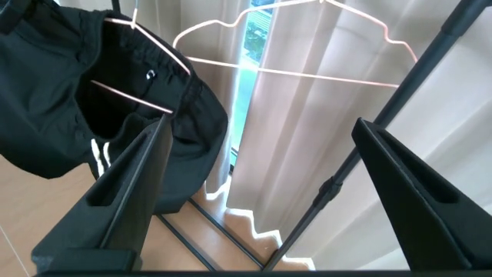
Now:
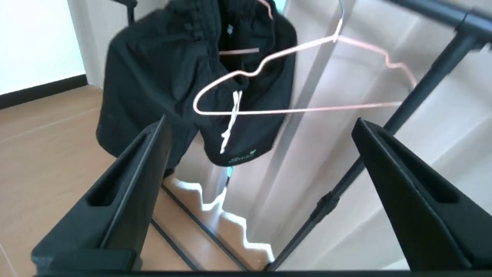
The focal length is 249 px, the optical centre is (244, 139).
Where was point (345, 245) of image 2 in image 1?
[352, 230]
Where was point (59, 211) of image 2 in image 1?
[64, 206]
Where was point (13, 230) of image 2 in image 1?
[21, 227]
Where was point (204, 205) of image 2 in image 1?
[208, 195]
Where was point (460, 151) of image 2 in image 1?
[473, 126]
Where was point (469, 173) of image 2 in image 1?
[483, 150]
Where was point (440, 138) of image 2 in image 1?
[450, 114]
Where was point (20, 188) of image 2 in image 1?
[25, 185]
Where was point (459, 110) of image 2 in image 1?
[472, 81]
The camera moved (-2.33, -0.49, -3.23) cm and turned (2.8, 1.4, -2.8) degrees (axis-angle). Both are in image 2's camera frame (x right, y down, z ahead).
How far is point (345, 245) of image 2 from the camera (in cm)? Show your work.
Match in image 1: (352, 230)
Lens distortion: small
Without the rotation = (352, 230) rotated by (-2.8, -1.4, 2.8) degrees = (342, 248)
Disparity in x = 342 - 345 = -3 px, too small to triangulate
Estimated depth: about 91.6 cm
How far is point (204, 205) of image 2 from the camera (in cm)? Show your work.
Match in image 1: (208, 195)
Lens distortion: small
Without the rotation = (208, 195) rotated by (-2.8, -1.4, 2.8) degrees = (198, 206)
Disparity in x = 198 - 204 = -6 px, too small to triangulate
Estimated depth: about 138.4 cm
